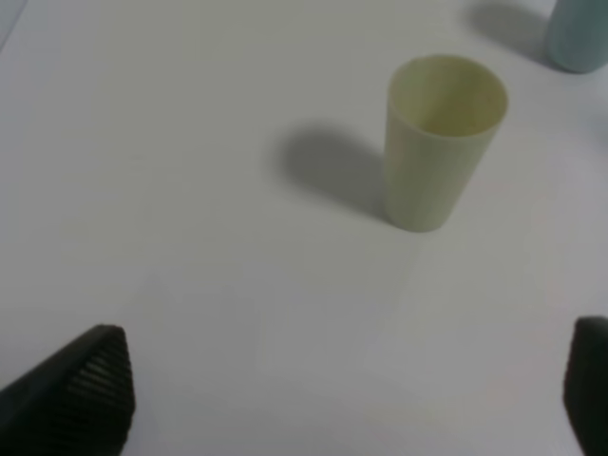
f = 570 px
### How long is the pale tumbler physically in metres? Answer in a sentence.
The overall length of the pale tumbler works out to 0.110m.

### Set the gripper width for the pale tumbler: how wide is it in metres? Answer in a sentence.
A grasp on the pale tumbler requires a jaw opening of about 0.057m.

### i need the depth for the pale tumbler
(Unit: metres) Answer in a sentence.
As far as I can tell, the pale tumbler is 0.292m from the camera.

